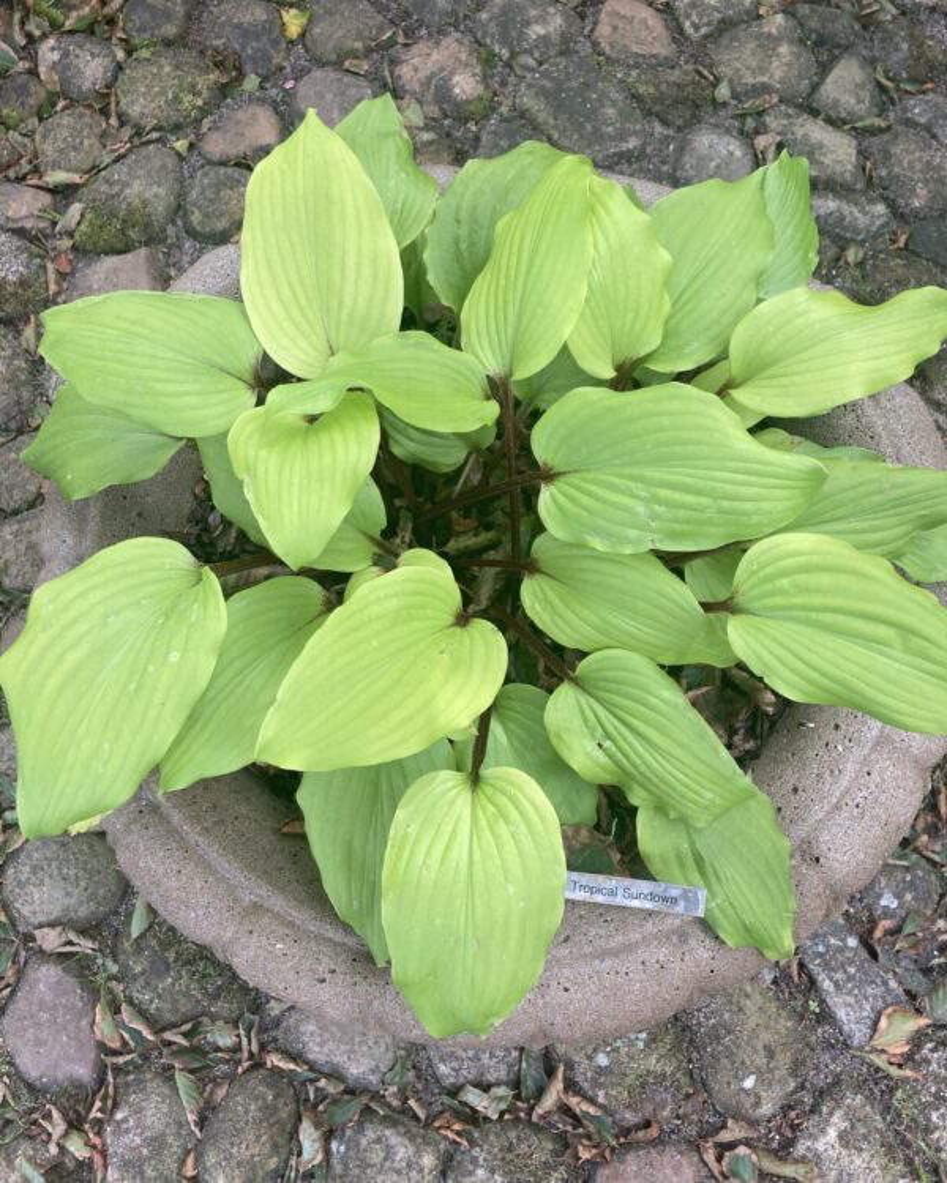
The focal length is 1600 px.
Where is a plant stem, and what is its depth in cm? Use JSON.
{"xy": [510, 462], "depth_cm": 85.9}
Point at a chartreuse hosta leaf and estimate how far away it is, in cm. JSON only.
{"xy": [662, 472], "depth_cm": 76.7}
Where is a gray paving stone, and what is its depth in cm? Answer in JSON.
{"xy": [177, 978], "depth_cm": 100.5}
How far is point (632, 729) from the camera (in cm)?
79.9
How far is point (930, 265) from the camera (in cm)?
116.6
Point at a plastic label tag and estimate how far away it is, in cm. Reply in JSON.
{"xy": [635, 893], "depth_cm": 82.3}
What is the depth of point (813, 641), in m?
0.780
